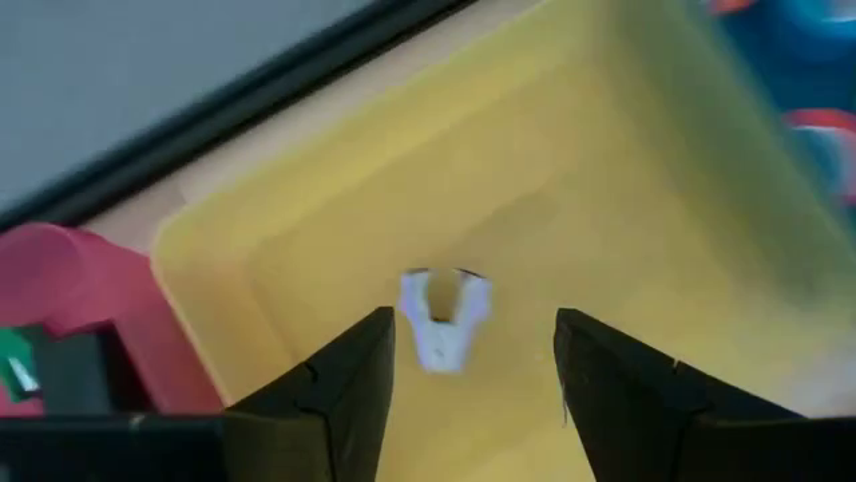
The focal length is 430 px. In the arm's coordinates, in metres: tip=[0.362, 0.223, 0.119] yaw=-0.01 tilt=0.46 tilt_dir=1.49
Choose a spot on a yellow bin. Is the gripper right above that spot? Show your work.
Yellow bin: at (571, 166)
Going straight down, the gripper lands at: (443, 307)
Gap right in the picture ≈ 0.069 m
Gap up in the picture ≈ 0.076 m
Picture right, in the arm's axes = (cos(yaw), sin(yaw)) = (cos(-0.01), sin(-0.01)) = (1.000, -0.010)
Picture up, in the arm's axes = (-sin(yaw), cos(yaw)) = (0.010, 1.000)
Move = gap right · picture right + gap up · picture up = 0.069 · (1.000, -0.010) + 0.076 · (0.010, 1.000) = (0.070, 0.075) m
Target = tip + move = (0.362, 0.223) + (0.070, 0.075) = (0.432, 0.298) m
Distance to move = √(0.070² + 0.075²) = 0.103 m
Lined up (within 0.02 m)? 0.103 ≥ 0.02, so no
